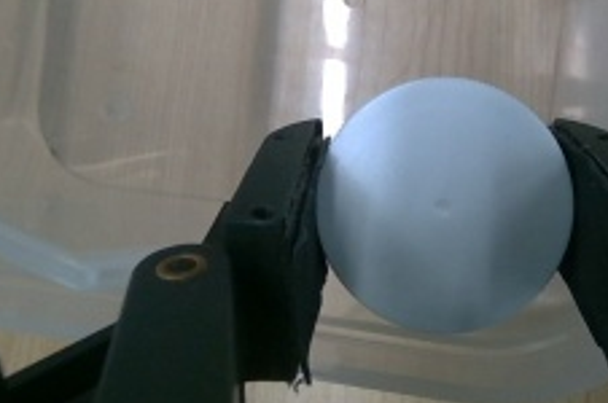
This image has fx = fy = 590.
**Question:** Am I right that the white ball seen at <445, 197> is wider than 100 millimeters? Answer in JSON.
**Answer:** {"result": false}

